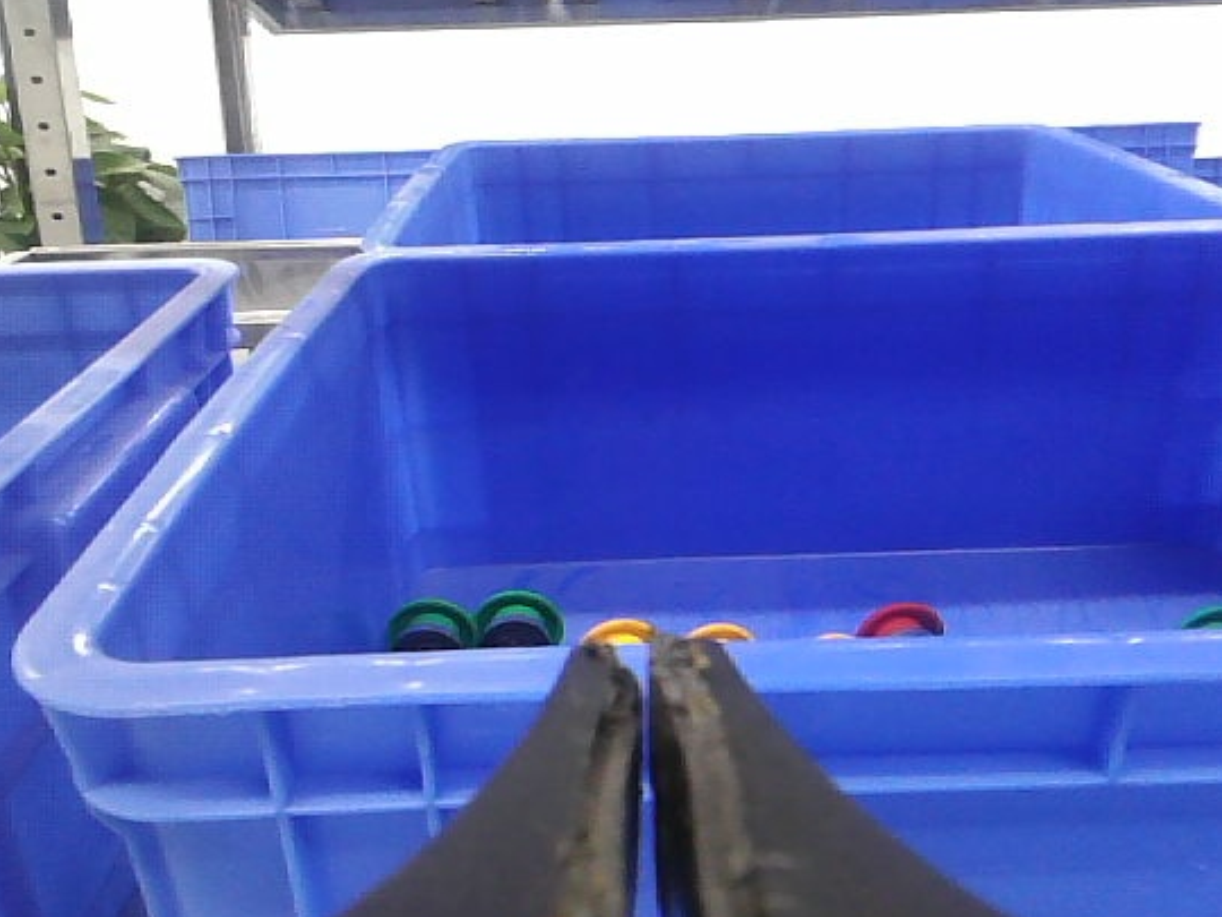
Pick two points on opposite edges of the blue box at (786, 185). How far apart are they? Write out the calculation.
True size ~ 42.5 cm
Edge pixels: (397, 197), (1176, 174)
Size in the image = sqrt((1176 - 397)**2 + (197 - 174)**2) = 779 px
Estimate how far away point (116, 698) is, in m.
0.204
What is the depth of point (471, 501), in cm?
53.4
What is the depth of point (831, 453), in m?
0.527
